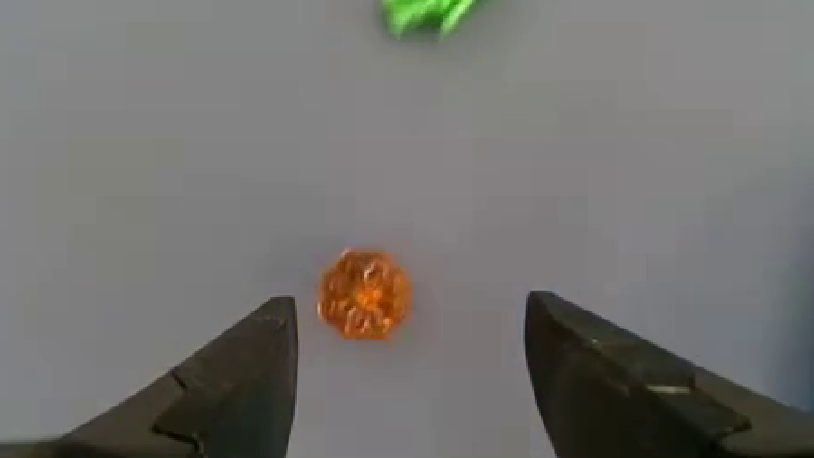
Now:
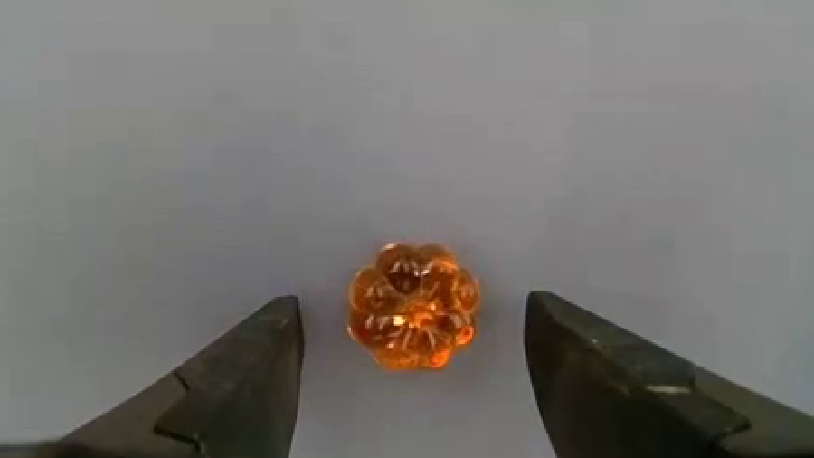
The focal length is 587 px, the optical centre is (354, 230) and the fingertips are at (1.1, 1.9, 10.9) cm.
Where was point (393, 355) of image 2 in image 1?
[351, 330]
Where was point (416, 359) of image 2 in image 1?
[368, 332]
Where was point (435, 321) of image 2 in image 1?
[379, 304]
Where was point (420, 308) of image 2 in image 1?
[368, 295]
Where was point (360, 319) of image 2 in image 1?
[327, 304]
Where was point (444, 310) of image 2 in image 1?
[385, 296]
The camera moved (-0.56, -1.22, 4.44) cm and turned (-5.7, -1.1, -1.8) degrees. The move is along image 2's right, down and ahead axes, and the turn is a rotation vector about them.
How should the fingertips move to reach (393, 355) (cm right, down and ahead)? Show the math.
Match in image 1: (351, 330)
Lens distortion: small
Without the rotation = (351, 330) rotated by (5.7, 1.1, 1.8) degrees = (360, 271)
Parallax in y = 271 − 355 = -84 px
Pixels from centre = 271 − 230 = 41 px
Depth = (focal length × move down − pixels from centre × move ahead) / parallax = (587 × (-1.22) − 41 × 4.44) / (-84) = (-716.14 − 182.04) / (-84) = -898.18 / (-84) = 10.7 cm
Right of the camera = (x − centre x) × depth / focal length = (393 − 354) × 10.7 / 587 = 0.7 cm
Down from the camera = (y − centre y) × depth / focal length = (355 − 230) × 10.7 / 587 = 2.3 cm
From the fingertips = (right, down, depth) − fingertips = (0.7, 2.3, 10.7) − (1.1, 1.9, 10.9) = (-0.4, 0.4, -0.2) cm
Would the fingertips close on that exact spot? yes
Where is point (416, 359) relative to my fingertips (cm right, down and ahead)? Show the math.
Match in image 1: (368, 332)
Lens distortion: small
Without the rotation = (368, 332) rotated by (5.7, 1.1, 1.8) degrees = (377, 273)
Parallax in y = 273 − 359 = -86 px
Pixels from centre = 273 − 230 = 43 px
Depth = (focal length × move down − pixels from centre × move ahead) / parallax = (587 × (-1.22) − 43 × 4.44) / (-86) = (-716.14 − 190.92) / (-86) = -907.06 / (-86) = 10.5 cm
Right of the camera = (x − centre x) × depth / focal length = (416 − 354) × 10.5 / 587 = 1.1 cm
Down from the camera = (y − centre y) × depth / focal length = (359 − 230) × 10.5 / 587 = 2.3 cm
From the fingertips = (right, down, depth) − fingertips = (1.1, 2.3, 10.5) − (1.1, 1.9, 10.9) = (0.0, 0.4, -0.4) cm
Would the fingertips close on that exact spot? yes
